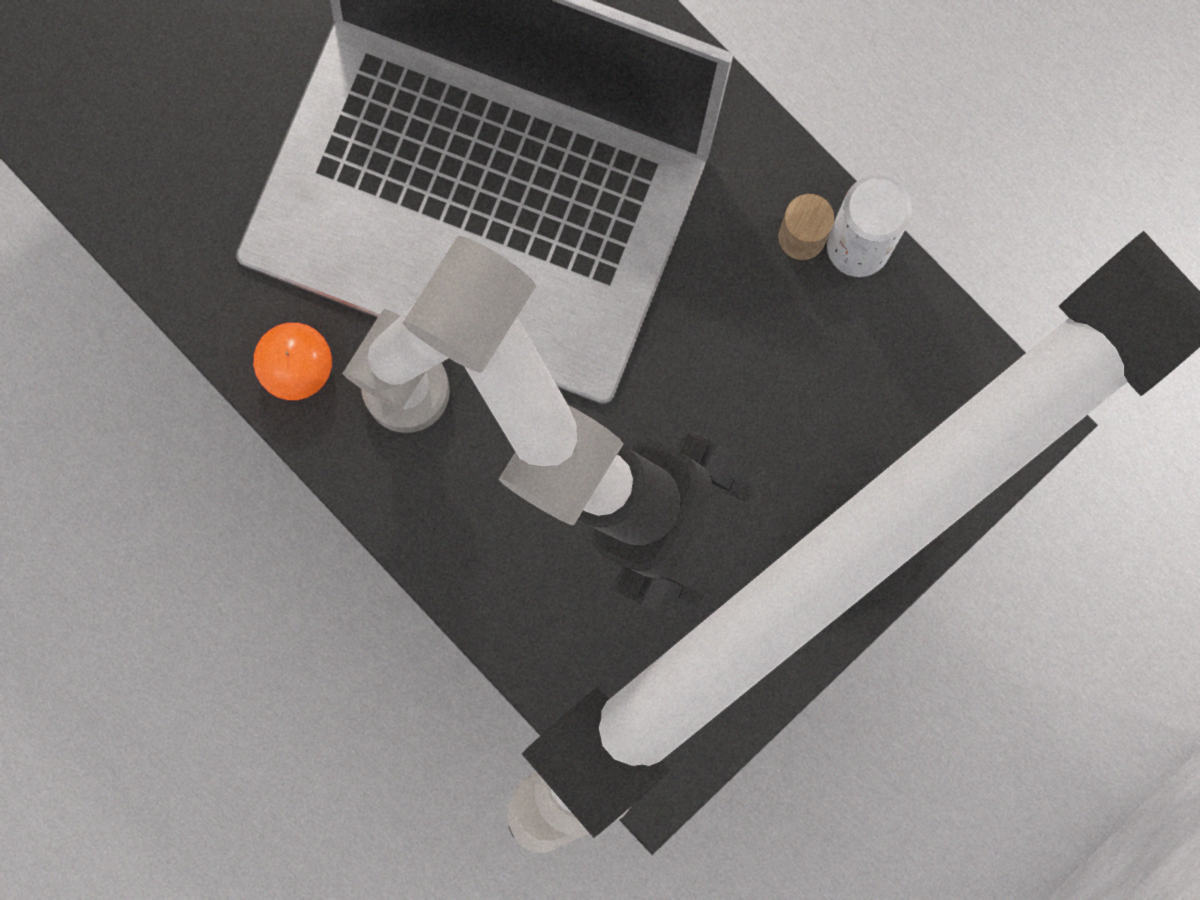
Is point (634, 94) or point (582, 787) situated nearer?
point (582, 787)

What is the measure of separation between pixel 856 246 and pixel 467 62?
1.189ft

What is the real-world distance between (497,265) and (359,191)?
2.123ft

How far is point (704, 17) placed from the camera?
8.418 ft

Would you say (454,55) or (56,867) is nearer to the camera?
(454,55)

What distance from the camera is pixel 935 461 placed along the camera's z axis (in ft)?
4.375

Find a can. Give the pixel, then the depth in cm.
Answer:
(869, 225), 176.1 cm

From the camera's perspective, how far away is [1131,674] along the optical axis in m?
2.462

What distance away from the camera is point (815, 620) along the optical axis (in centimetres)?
137.3

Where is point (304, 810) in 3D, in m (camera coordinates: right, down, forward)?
(-0.317, 0.387, 2.437)

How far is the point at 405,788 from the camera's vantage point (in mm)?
2441

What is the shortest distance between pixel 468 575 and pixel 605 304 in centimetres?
25.0

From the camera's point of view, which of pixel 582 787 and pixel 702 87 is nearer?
pixel 582 787

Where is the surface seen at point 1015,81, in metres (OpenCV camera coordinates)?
(0.467, -0.415, 2.556)

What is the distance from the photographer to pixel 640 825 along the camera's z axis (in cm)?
182.7

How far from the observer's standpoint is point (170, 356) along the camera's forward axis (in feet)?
8.227

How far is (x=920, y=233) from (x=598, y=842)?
759mm

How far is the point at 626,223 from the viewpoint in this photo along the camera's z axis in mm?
1885
